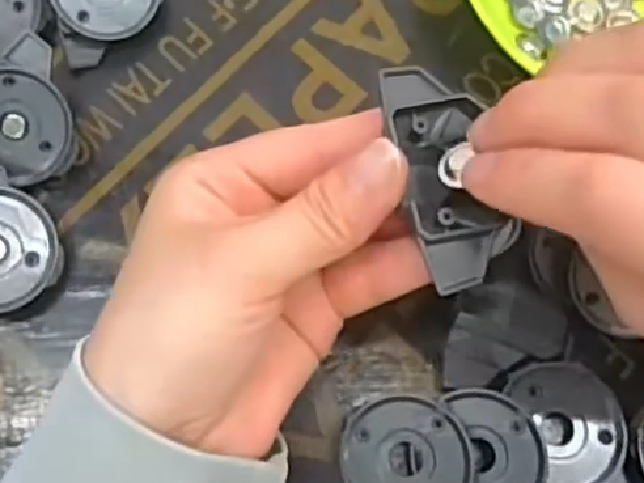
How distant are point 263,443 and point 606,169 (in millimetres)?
118

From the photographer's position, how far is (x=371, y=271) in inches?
9.19

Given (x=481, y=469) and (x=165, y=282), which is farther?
(x=481, y=469)

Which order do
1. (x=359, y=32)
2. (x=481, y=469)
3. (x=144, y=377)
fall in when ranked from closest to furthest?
(x=144, y=377) → (x=481, y=469) → (x=359, y=32)

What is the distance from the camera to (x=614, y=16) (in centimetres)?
32.5

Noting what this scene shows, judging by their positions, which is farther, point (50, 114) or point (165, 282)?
point (50, 114)

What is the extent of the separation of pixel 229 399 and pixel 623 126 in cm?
11.8

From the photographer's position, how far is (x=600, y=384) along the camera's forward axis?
11.43 inches

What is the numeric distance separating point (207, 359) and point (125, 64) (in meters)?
0.155

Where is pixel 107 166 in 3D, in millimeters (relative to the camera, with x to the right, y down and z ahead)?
(-81, -28, 305)

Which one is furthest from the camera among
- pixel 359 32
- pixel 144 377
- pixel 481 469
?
pixel 359 32

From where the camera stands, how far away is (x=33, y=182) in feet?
0.956

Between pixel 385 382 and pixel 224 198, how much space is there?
9.9cm

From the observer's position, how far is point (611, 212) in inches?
6.52

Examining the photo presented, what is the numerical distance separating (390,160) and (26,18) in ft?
0.588

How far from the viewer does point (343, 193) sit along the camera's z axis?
208mm

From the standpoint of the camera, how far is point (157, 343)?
20.4 centimetres

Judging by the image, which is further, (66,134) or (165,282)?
(66,134)

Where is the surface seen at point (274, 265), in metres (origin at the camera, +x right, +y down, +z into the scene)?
(-0.012, 0.006, 0.205)

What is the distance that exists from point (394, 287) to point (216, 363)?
56mm

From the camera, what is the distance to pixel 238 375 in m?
0.216

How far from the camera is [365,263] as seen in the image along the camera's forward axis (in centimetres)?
23.4

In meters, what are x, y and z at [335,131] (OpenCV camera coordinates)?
(0.004, -0.031, 0.228)
